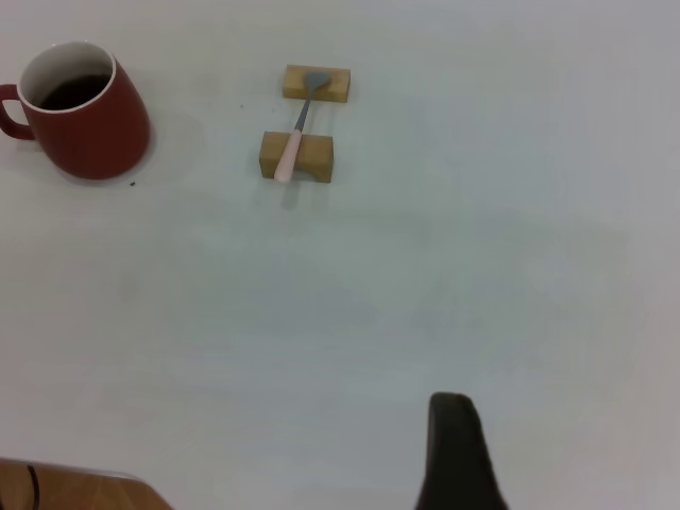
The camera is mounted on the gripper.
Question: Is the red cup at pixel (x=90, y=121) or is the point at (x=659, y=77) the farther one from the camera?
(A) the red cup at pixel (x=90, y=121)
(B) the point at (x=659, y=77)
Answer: (B) the point at (x=659, y=77)

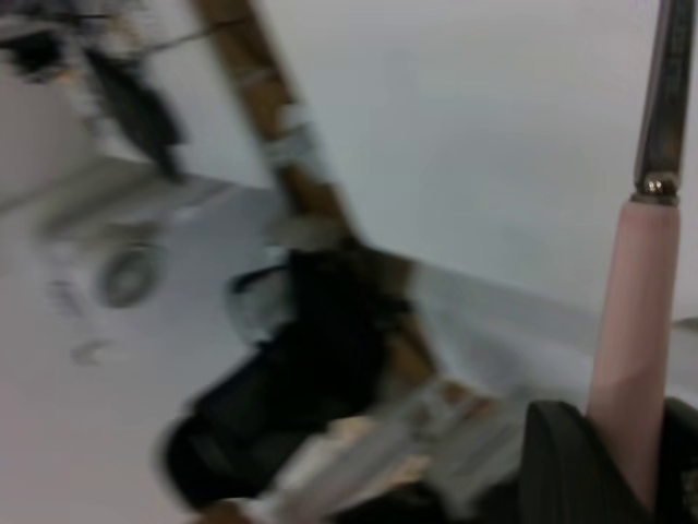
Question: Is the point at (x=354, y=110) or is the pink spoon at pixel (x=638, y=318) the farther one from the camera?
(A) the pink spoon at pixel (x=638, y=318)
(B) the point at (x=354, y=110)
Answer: (B) the point at (x=354, y=110)

